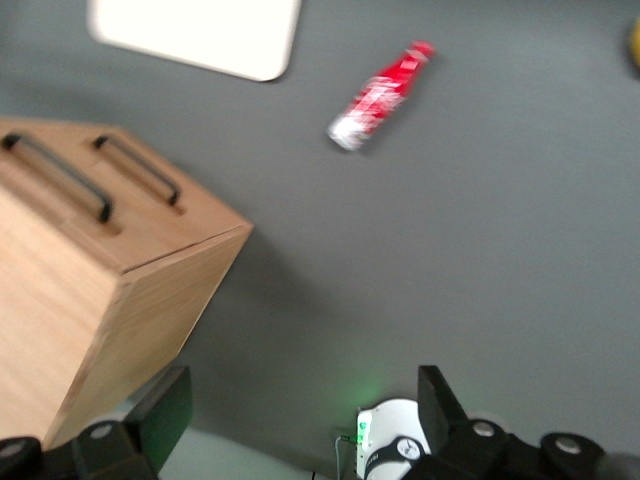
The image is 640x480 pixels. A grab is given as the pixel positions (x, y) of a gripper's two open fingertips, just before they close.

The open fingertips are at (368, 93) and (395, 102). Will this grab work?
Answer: No

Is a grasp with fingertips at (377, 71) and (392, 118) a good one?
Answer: Yes

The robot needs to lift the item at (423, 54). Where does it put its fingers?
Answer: [[367, 79], [400, 111]]

